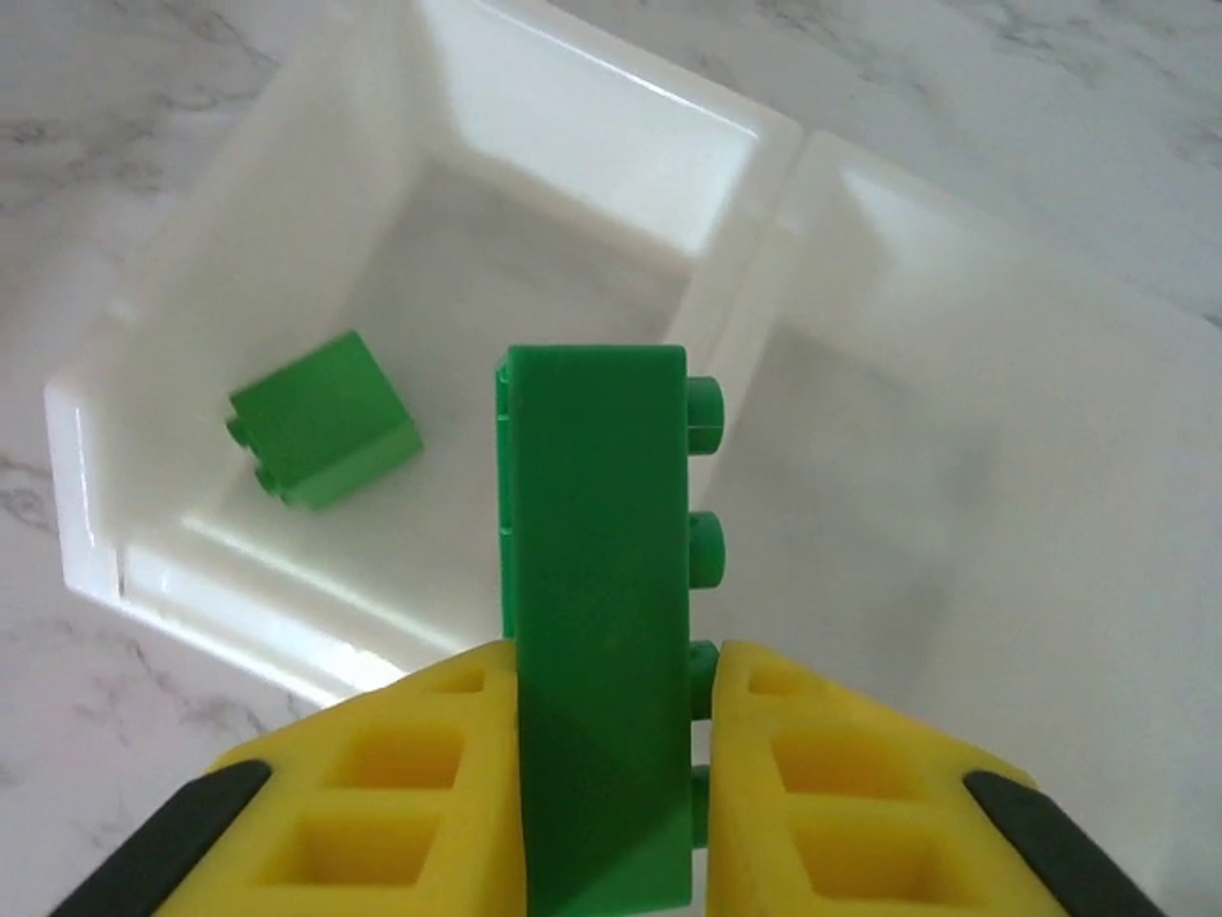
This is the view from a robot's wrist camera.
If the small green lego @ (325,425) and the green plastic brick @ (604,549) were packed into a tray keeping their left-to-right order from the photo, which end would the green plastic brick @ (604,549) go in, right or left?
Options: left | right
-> right
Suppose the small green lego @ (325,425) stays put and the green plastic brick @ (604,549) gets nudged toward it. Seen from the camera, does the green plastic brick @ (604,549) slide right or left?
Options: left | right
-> left
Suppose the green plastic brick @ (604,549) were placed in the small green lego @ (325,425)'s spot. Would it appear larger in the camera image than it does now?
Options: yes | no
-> no
